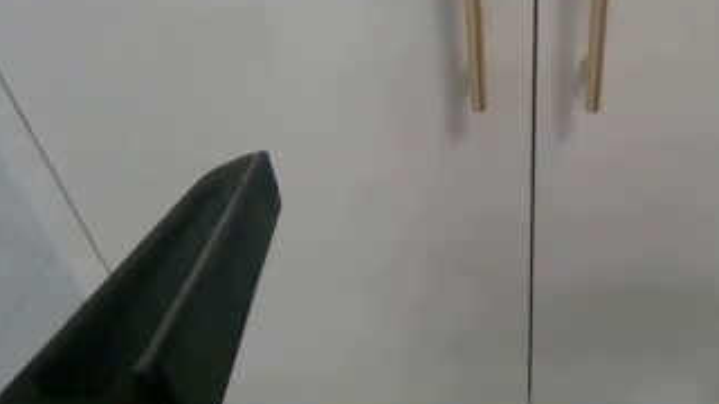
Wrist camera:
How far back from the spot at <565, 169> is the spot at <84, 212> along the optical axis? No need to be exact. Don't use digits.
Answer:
Four inches.
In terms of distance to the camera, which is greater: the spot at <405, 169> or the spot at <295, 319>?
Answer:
The spot at <295, 319>.
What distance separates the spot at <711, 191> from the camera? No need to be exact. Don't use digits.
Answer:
Twenty-one inches.
